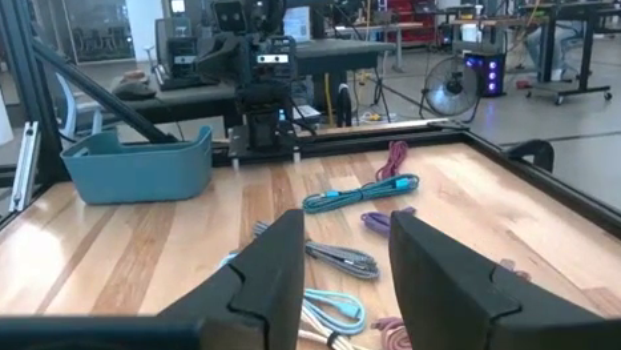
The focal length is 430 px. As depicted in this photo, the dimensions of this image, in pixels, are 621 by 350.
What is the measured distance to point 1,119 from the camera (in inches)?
131.84

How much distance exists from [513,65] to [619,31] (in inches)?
63.47

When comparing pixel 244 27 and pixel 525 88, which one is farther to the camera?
pixel 525 88

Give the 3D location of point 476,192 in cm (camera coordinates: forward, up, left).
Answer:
(59.5, -2.3, -22.5)

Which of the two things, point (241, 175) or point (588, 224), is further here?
point (241, 175)

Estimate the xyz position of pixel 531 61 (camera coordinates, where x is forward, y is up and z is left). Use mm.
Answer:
(4557, 1194, -2330)

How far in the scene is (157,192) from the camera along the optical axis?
24.35 inches

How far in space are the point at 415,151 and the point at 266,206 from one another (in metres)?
0.32

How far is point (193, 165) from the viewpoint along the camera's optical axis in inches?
24.40

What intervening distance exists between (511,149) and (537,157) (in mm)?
43

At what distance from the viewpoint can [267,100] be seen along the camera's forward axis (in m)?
0.75

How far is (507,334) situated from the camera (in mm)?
57

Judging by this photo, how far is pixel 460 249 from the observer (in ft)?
0.28

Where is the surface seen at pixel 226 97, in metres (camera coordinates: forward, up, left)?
(1.095, 0.195, 0.211)

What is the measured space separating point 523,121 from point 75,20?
13.675 feet

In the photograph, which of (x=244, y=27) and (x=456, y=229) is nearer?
(x=456, y=229)

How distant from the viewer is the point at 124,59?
4362 millimetres

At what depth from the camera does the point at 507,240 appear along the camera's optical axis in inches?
18.77

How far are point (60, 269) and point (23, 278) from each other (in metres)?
0.04

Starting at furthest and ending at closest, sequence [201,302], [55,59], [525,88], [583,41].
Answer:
[525,88]
[583,41]
[55,59]
[201,302]

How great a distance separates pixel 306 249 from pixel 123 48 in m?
4.48

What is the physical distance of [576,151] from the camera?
9.661 feet

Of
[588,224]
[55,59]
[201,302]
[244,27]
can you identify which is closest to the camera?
[201,302]
